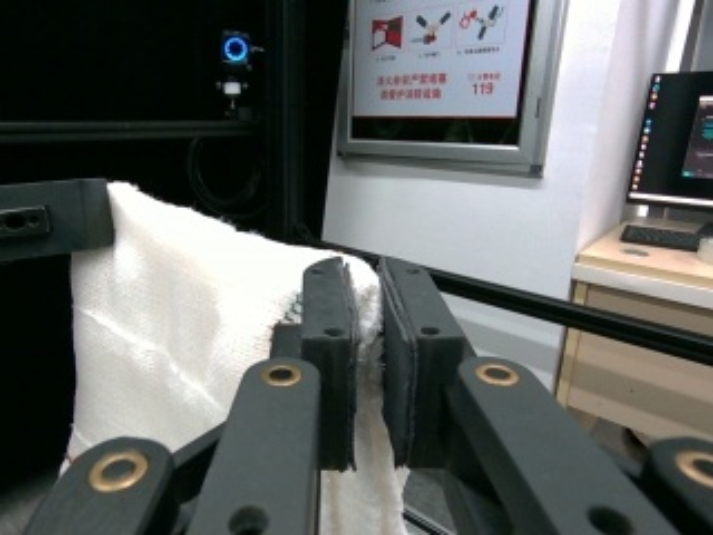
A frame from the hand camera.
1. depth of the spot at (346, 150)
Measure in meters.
1.50
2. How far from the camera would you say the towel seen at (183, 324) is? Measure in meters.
0.16
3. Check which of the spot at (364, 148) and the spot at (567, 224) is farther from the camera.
spot at (364, 148)
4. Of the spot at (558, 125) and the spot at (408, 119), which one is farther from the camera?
spot at (408, 119)
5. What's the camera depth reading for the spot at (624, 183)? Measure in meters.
1.44
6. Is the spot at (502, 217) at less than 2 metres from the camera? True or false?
True.
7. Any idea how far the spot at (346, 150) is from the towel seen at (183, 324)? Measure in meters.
1.39
